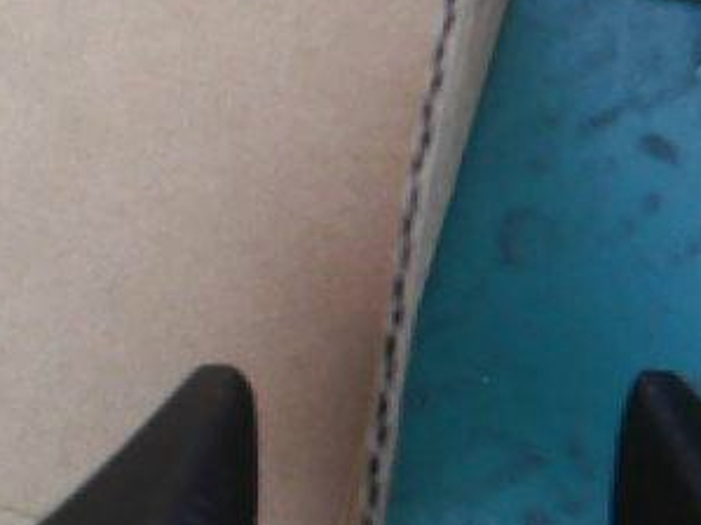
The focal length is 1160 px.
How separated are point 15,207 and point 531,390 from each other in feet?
0.282

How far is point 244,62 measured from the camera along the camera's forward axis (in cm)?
17.8

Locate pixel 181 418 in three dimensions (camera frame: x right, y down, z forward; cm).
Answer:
(-1.5, 1.4, 10.7)

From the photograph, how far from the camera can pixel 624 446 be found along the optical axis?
0.113 meters

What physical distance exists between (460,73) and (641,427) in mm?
72

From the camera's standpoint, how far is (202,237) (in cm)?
18.1

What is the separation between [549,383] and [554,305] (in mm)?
11

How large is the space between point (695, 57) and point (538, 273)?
3.9cm

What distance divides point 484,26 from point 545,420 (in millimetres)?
58

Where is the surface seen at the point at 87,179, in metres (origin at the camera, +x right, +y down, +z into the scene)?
(-0.041, -0.013, 0.185)

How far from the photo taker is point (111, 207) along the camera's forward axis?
184 millimetres

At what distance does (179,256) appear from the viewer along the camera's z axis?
18.2 cm

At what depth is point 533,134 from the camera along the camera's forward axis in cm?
16.8

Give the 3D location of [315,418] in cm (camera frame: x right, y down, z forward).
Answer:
(-0.5, 2.3, 17.8)

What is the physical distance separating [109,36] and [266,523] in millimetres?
79

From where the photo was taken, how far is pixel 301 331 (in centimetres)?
17.8

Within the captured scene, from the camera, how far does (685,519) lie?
0.312 ft

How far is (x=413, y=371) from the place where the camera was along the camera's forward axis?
17.5 centimetres
